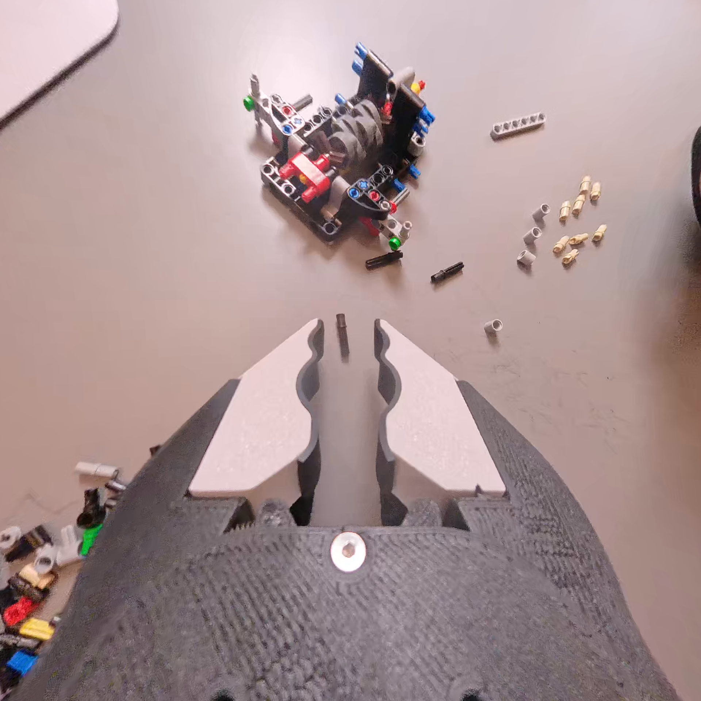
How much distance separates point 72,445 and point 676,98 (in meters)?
0.49

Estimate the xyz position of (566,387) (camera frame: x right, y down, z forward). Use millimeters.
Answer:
(142, 25, 193)

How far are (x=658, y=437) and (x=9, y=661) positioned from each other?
0.37 m

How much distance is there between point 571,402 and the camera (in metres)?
0.19

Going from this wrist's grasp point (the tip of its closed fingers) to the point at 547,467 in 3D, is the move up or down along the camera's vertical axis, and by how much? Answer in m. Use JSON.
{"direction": "down", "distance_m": 0.042}

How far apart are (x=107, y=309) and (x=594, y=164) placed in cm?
33.9

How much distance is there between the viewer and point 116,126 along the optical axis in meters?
0.17

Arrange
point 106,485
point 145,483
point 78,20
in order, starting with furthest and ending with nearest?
point 78,20 → point 106,485 → point 145,483

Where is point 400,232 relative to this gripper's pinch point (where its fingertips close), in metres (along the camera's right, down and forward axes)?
(0.028, -0.051, 0.010)

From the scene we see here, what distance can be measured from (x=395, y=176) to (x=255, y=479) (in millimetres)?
186

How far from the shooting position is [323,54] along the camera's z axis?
194 mm

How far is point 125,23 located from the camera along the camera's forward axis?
17.3cm

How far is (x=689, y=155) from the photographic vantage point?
241 millimetres

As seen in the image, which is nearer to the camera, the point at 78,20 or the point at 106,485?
the point at 106,485

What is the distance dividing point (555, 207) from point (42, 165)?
0.31 meters

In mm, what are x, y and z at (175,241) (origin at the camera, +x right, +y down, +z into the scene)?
(-97, -60, 162)

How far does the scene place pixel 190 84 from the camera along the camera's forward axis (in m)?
0.18

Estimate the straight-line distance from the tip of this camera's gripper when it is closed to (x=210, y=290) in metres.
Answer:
0.08

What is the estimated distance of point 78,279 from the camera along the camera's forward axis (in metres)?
0.15

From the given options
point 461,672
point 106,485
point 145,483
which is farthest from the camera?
point 106,485

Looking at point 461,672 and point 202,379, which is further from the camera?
point 202,379

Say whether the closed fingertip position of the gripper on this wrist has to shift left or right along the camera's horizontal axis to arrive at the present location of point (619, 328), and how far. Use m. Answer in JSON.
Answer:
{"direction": "right", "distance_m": 0.189}

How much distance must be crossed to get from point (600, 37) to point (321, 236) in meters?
0.30

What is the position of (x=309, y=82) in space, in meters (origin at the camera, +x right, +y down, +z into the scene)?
(-0.026, -0.173, 0.190)

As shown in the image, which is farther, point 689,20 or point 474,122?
point 689,20

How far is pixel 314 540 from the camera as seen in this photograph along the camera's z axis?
52mm

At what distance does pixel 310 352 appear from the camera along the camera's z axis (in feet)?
0.35
